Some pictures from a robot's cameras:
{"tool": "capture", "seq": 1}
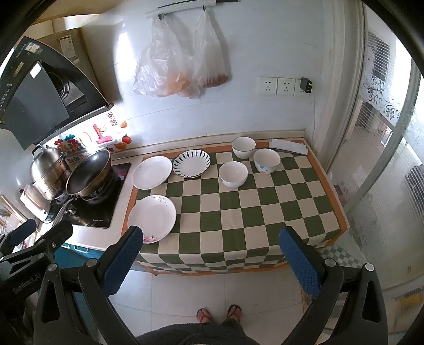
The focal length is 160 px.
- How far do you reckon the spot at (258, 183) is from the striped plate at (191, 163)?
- 31.5 centimetres
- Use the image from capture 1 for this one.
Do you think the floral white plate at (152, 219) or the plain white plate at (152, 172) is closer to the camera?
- the floral white plate
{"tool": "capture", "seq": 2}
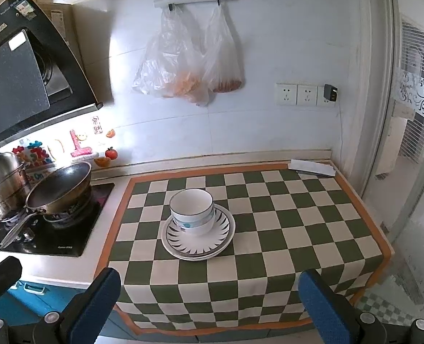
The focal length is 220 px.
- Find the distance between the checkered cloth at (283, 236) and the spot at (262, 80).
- 54.5 centimetres
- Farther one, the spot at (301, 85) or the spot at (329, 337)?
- the spot at (301, 85)
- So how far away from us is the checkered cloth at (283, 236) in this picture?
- 58.4 centimetres
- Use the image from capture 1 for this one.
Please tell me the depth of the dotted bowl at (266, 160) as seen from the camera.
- 66.6 centimetres
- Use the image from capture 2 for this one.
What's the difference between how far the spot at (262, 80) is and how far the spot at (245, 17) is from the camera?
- 13.1 centimetres
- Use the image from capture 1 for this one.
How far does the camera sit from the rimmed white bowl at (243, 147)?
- 74.9 centimetres
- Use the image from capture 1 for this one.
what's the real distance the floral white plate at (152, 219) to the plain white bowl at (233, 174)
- 36.5 centimetres
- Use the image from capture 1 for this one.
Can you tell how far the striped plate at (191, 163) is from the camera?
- 75.0 centimetres
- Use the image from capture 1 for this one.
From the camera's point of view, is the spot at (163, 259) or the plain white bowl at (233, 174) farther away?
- the plain white bowl at (233, 174)
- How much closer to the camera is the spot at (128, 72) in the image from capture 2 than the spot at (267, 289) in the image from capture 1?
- 20.3 centimetres
